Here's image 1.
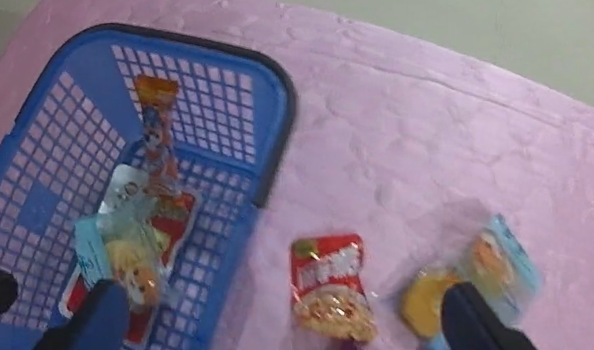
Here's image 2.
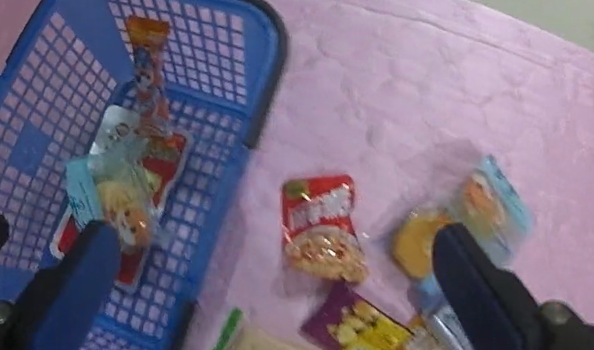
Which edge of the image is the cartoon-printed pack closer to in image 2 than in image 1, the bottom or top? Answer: Top
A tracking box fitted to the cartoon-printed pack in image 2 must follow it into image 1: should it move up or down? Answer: Down
